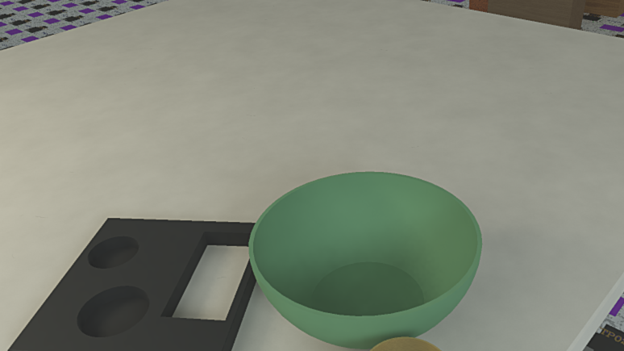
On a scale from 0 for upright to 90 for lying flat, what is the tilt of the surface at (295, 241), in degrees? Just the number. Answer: 30
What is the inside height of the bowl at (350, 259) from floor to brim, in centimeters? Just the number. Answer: 6.4
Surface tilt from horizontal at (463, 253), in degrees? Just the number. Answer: 67
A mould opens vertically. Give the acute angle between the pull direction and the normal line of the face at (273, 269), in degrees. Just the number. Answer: 62
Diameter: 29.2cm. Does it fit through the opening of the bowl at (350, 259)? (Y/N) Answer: N.
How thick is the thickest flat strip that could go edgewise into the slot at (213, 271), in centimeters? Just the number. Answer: 4.9
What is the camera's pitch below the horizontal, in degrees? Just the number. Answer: 32
